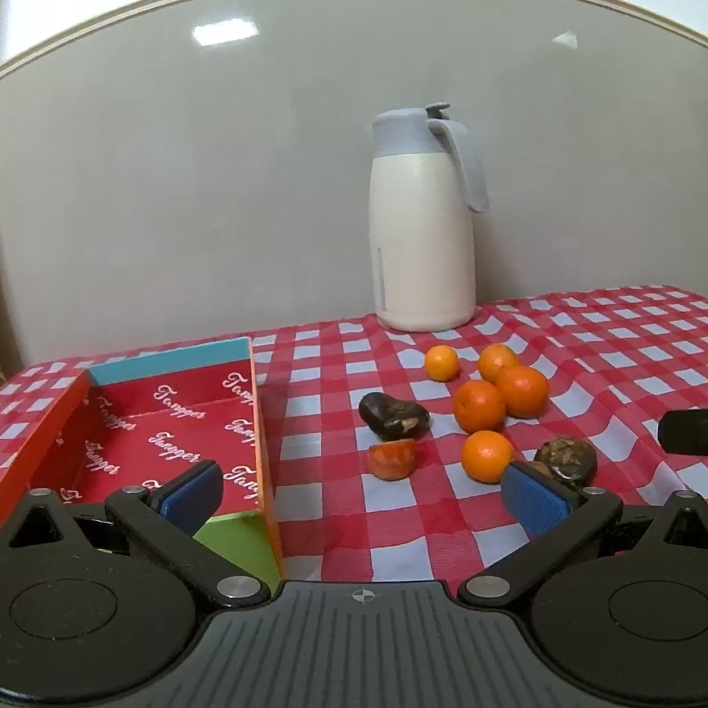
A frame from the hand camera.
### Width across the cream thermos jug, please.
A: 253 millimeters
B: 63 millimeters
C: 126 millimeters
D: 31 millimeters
C

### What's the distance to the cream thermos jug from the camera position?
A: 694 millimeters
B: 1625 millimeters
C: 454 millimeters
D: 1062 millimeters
C

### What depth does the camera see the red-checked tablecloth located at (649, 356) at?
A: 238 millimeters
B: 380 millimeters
B

